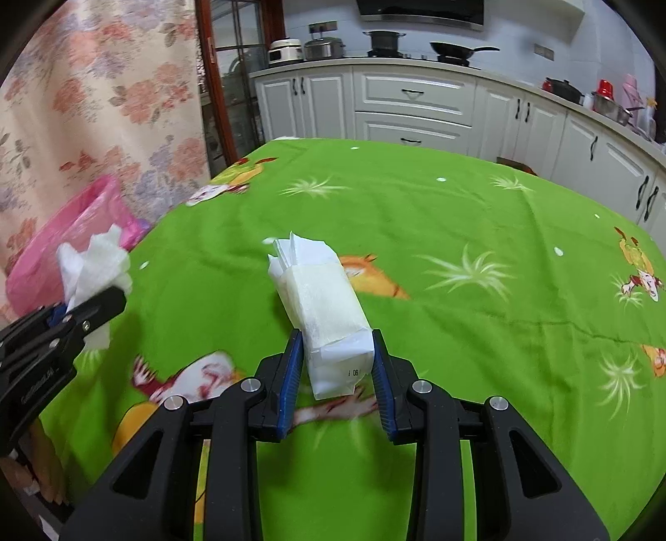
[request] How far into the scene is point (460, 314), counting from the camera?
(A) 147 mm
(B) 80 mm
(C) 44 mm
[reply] A
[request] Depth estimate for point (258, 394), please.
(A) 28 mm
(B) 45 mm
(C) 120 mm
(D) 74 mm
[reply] D
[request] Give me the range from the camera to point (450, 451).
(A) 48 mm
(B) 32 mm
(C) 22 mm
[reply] A
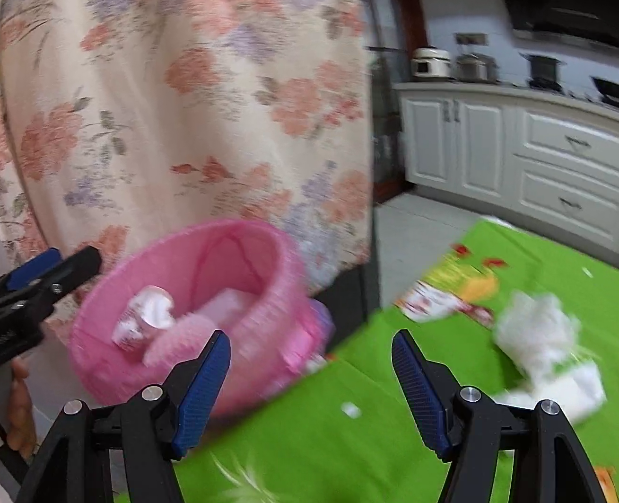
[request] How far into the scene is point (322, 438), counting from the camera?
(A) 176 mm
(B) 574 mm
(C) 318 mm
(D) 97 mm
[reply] A
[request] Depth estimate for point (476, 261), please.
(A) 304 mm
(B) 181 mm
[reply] A
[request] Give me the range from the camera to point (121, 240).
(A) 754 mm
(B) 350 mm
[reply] B
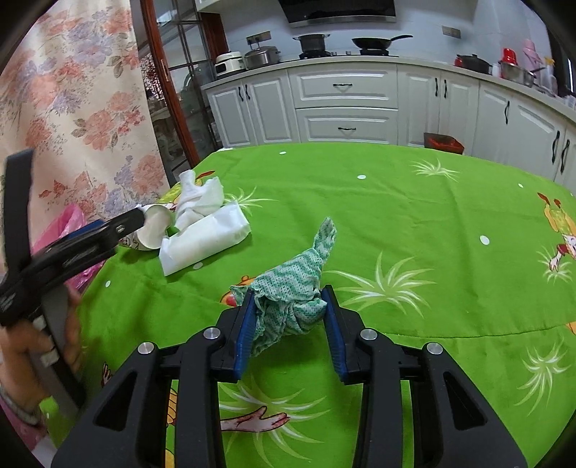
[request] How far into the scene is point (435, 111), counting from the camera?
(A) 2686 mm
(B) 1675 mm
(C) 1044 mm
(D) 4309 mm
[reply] C
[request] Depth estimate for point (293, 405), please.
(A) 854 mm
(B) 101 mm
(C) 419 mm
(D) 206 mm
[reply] B
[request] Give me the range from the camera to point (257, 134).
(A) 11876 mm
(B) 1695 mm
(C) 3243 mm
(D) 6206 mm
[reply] B
